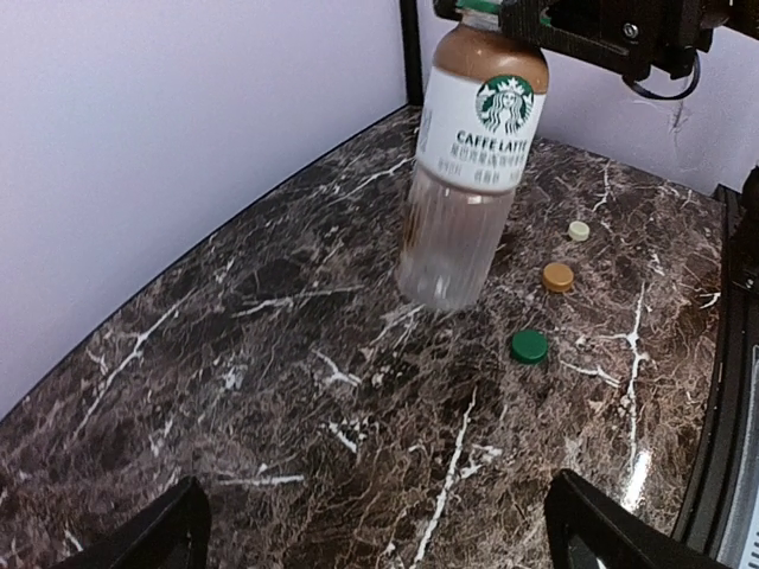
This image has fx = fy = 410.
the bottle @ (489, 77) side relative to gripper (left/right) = right
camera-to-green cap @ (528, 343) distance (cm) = 39.7
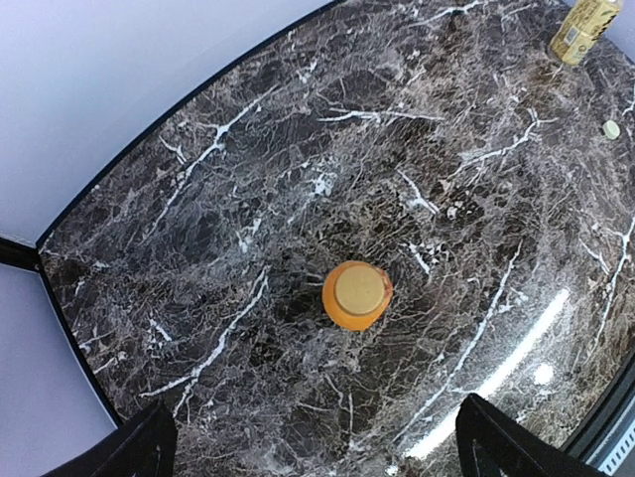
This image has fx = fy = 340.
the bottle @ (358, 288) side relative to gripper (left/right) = right
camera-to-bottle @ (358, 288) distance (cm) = 25.6
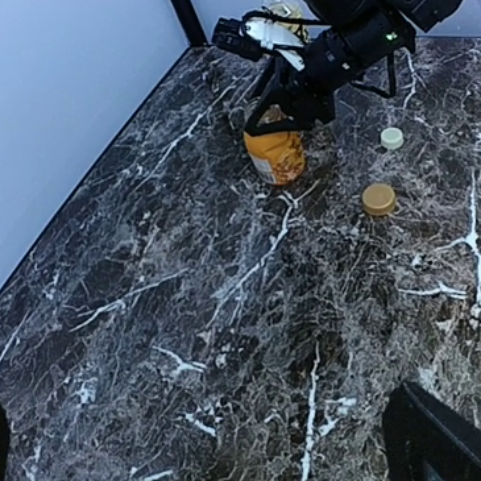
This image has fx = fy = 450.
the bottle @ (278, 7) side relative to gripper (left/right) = right
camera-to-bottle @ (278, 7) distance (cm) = 44.2
